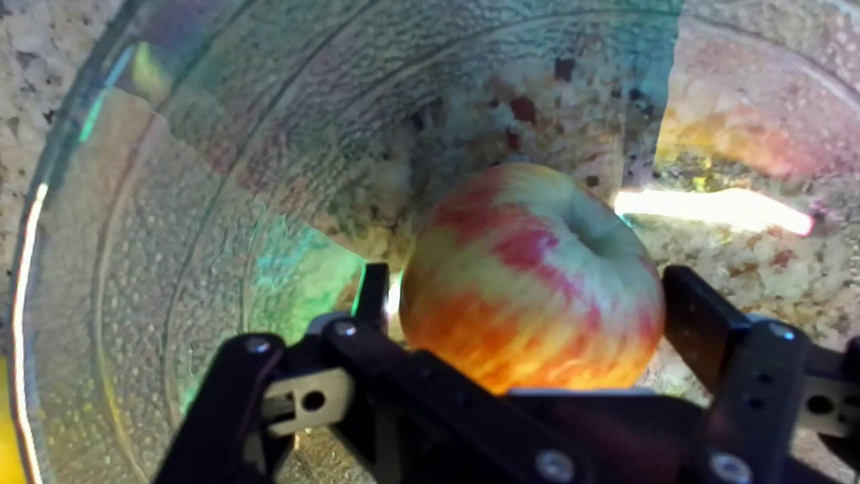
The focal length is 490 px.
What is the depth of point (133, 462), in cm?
14.6
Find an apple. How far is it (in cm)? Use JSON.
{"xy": [525, 296], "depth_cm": 12.5}
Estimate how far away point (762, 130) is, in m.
0.19
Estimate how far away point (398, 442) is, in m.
0.10
